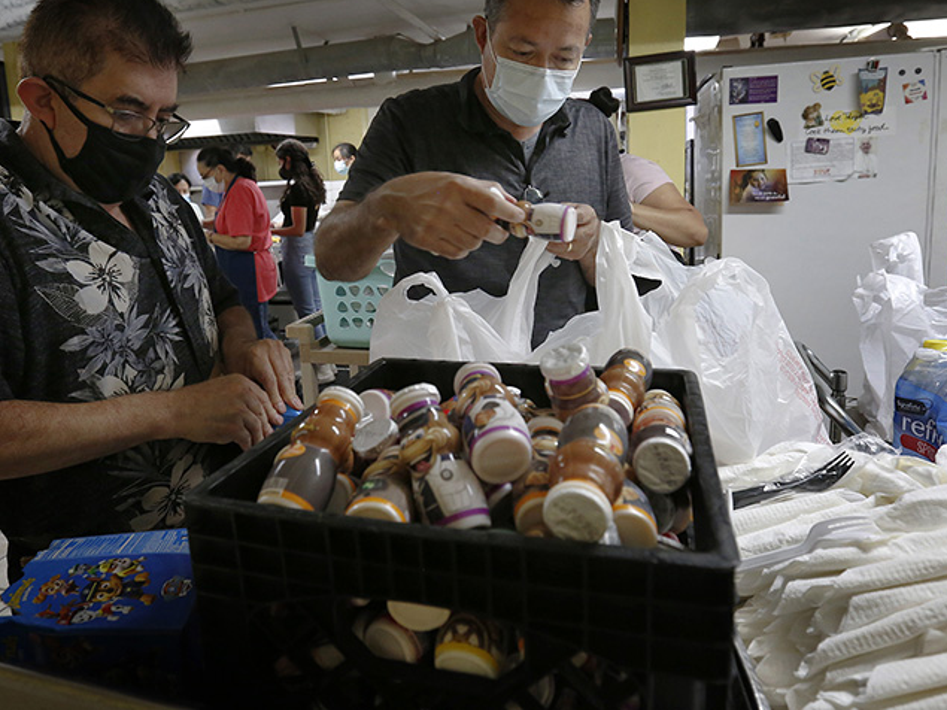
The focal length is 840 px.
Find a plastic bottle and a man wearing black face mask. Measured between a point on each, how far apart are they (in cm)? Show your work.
Plastic bottle: at (437, 461), depth ≈ 57.7 cm
Man wearing black face mask: at (63, 299), depth ≈ 95.5 cm
Difference in the image plane ≈ 44.3 cm
Depth difference = 95.5 − 57.7 = 37.8 cm
Total distance = √(difference in the image plane² + depth difference²) = √(44.3² + 37.8²) = 58.2 cm
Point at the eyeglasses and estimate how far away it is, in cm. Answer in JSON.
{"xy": [126, 117], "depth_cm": 102.2}
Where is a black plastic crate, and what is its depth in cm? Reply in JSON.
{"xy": [469, 575], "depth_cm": 52.6}
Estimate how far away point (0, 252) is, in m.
0.908
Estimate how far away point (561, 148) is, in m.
1.416
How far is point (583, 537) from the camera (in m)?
0.511
